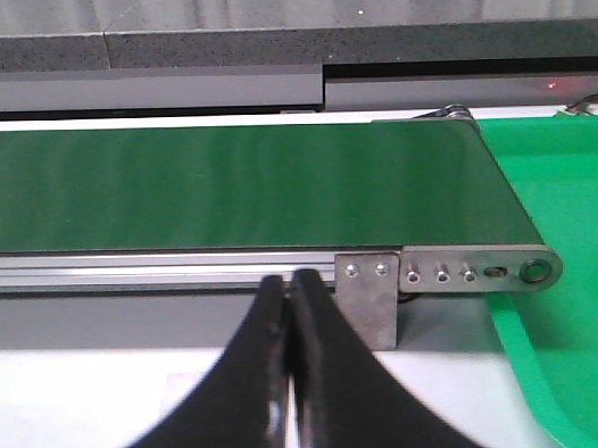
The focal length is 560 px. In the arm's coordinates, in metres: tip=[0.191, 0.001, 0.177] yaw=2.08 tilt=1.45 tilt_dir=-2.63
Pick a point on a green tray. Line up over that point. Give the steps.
Green tray: pixel (578, 339)
Where the gripper would land: below the picture
Error right in the picture ≈ 0.156 m
Error up in the picture ≈ 0.148 m
Picture right, in the arm's axes = (cos(yaw), sin(yaw)) = (cos(2.08), sin(2.08)) = (-0.487, 0.873)
Picture up, in the arm's axes = (-sin(yaw), cos(yaw)) = (-0.873, -0.487)
Move = error right * picture right + error up * picture up = 0.156 * (-0.487, 0.873) + 0.148 * (-0.873, -0.487) = (-0.205, 0.064) m
New position = tip + move = (0.191, 0.001) + (-0.205, 0.064) = (-0.014, 0.065) m
Distance to move = sqrt((-0.205)^2 + 0.064^2) = 0.215 m
Lined up before moving (within 0.02 m)? 0.215 >= 0.02, so no
